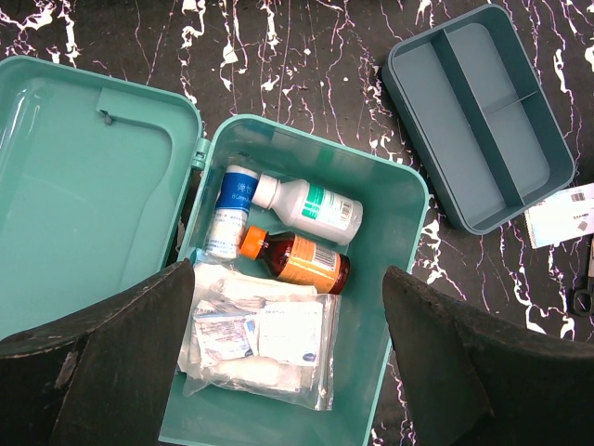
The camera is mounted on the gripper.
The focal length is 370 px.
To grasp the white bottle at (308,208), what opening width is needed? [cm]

I'd say 4 centimeters.

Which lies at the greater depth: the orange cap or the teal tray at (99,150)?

The orange cap is further.

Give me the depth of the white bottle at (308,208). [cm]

Roughly 32 centimeters.

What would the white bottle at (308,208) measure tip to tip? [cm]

Best guess, 10 centimeters.

